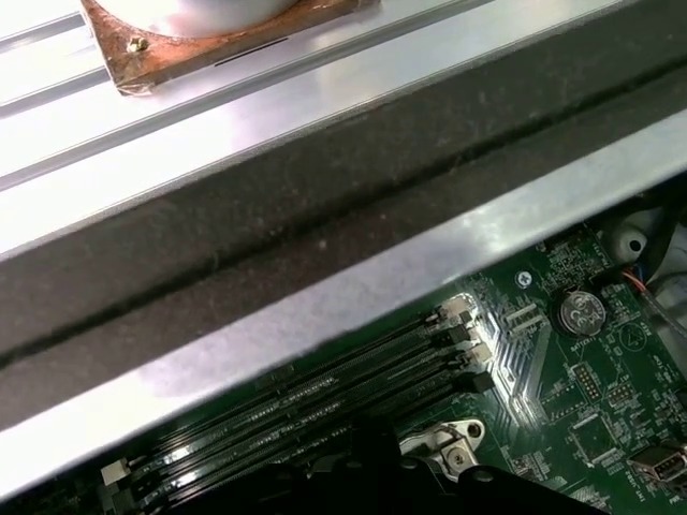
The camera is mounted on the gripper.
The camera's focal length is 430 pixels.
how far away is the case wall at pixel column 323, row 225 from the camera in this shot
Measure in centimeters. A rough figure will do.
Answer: 4 cm
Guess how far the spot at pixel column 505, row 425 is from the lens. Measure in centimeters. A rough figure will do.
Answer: 18 cm
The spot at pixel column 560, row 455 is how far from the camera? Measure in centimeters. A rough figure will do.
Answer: 18 cm
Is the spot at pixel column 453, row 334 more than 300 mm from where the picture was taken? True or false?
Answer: False
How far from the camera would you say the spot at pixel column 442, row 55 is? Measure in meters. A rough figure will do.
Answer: 0.24 m
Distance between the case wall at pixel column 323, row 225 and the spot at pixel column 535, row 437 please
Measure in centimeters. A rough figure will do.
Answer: 18 cm
